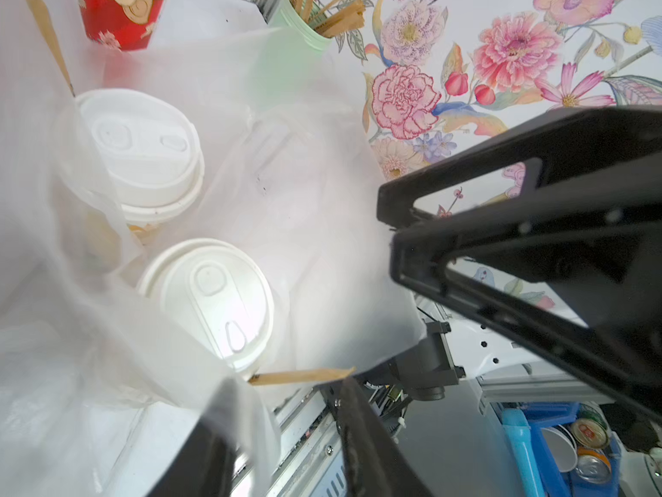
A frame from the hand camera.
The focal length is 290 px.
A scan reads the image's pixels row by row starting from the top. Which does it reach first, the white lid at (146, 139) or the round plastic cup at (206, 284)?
The white lid
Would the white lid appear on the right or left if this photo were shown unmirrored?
Left
